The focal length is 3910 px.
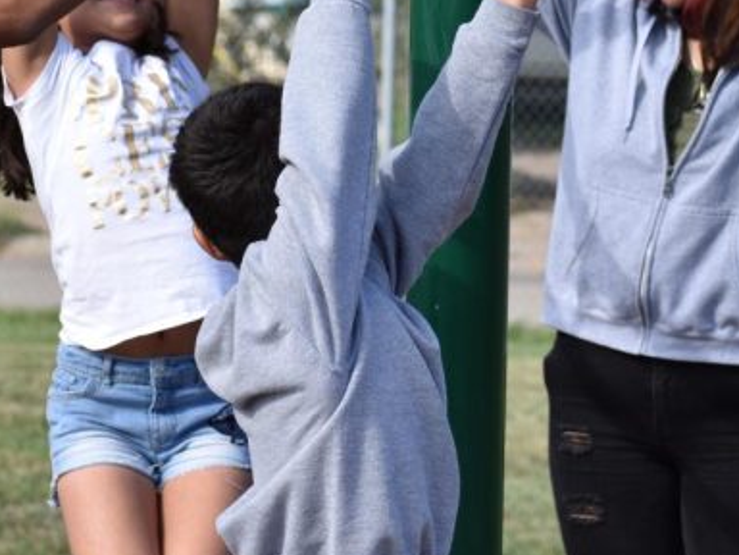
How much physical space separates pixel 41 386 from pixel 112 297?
9.96 meters

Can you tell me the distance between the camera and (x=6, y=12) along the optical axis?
4.33 meters

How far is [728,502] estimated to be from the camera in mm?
5795

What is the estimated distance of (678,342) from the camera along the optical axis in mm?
5826

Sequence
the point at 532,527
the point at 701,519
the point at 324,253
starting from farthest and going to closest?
the point at 532,527 → the point at 701,519 → the point at 324,253

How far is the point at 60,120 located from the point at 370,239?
74.1 inches

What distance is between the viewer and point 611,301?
19.4 feet

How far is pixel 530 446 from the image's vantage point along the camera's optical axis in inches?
581

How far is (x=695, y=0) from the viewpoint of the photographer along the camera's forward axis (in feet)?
19.4

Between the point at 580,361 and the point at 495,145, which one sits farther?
the point at 580,361

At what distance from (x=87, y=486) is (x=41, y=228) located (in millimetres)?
18918

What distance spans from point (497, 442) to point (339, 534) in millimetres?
731

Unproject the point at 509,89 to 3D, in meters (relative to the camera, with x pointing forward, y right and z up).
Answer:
(4.70, 0.17, 0.23)

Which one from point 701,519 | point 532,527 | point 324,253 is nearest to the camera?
point 324,253

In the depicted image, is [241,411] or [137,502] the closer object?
[241,411]

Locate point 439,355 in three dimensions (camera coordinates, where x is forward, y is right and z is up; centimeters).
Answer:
(480, 9, -10)

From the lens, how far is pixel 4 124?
22.1 feet

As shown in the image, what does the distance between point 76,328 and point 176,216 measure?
0.27m

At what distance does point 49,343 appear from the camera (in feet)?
60.5

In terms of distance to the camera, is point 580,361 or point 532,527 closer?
point 580,361

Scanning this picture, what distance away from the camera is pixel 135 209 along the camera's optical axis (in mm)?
6288

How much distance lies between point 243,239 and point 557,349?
4.44ft

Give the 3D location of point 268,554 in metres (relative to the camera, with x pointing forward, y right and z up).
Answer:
(4.62, -0.12, -0.33)
